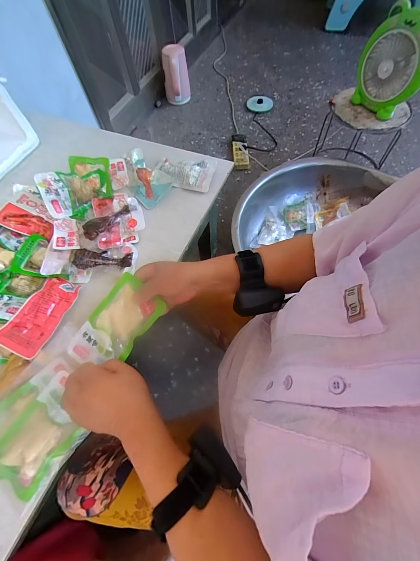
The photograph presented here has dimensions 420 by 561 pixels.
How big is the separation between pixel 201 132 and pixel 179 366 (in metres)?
1.259

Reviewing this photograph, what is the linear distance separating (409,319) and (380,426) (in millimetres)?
70

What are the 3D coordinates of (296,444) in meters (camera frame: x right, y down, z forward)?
(0.063, 0.120, 0.181)

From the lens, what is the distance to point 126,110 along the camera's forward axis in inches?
53.65

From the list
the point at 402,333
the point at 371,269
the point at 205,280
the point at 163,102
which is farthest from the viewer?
the point at 163,102

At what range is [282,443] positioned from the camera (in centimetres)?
19.2

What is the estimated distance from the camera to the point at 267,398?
0.258 m

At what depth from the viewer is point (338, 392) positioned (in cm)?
17.8

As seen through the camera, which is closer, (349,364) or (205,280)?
(349,364)

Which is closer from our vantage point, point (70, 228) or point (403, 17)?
point (70, 228)

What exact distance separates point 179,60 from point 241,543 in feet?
6.208

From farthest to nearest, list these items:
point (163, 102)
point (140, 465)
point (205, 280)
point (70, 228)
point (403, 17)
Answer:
point (163, 102) → point (403, 17) → point (70, 228) → point (205, 280) → point (140, 465)

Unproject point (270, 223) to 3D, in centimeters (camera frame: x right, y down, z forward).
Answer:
(23.8, -22.5, 98.4)

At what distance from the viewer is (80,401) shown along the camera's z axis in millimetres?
285

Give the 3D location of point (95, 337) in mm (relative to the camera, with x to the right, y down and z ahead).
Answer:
(-164, 82, 355)

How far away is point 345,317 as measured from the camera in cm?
20.5

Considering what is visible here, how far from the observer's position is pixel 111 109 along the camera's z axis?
125.6cm

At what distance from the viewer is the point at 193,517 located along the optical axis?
8.94 inches

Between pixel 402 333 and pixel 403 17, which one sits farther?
pixel 403 17

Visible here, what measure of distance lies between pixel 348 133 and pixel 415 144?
1.059 feet

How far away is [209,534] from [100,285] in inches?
14.45

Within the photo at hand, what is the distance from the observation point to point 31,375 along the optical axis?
14.13 inches

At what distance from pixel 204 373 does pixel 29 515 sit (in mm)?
548
